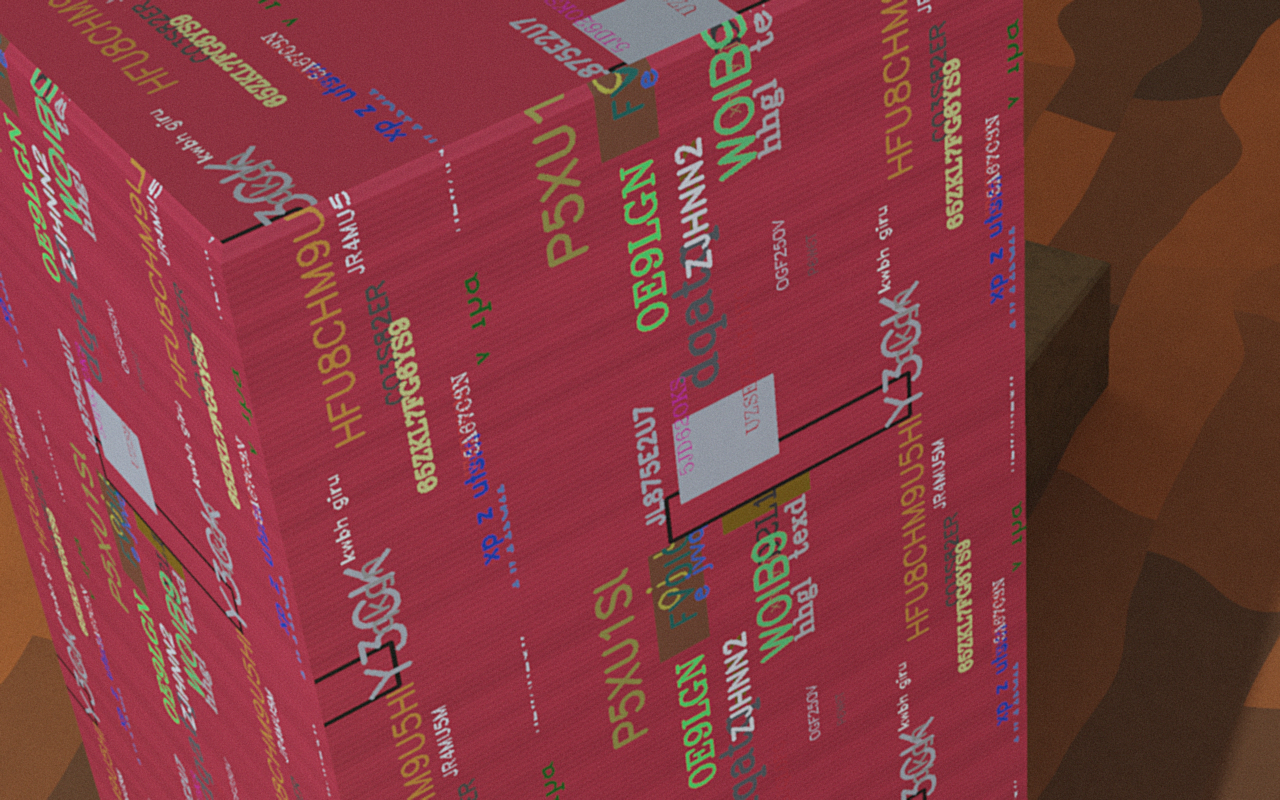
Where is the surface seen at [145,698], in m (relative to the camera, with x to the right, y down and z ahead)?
(-0.046, 0.028, 0.267)

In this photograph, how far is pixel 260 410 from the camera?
19.9 centimetres

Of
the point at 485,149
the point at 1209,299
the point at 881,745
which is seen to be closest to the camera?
the point at 485,149

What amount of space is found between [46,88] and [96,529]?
0.057 meters

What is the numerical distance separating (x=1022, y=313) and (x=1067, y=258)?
240 mm

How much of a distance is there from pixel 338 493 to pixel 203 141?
0.027m

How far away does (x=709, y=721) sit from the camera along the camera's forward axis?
0.245 m

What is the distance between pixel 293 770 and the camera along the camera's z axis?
0.760ft

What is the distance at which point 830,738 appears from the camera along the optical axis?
0.841ft

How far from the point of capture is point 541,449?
21.7cm

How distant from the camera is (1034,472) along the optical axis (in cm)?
47.4

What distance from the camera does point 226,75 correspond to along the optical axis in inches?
8.17

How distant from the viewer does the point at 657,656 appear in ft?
0.777

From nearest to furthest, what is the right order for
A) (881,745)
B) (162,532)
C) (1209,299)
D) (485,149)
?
1. (485,149)
2. (162,532)
3. (881,745)
4. (1209,299)

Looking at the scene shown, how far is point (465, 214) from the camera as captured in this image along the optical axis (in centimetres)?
20.1

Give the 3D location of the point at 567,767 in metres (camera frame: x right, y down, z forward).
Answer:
(-0.006, 0.030, 0.237)

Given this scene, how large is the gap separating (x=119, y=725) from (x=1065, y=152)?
0.311m

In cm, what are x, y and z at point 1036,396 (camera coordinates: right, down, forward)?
(6.5, -0.1, 46.5)

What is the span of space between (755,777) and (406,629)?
47mm

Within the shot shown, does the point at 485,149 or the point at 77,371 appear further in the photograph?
the point at 77,371

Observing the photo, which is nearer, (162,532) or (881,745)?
(162,532)

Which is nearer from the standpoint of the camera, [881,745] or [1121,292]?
[881,745]
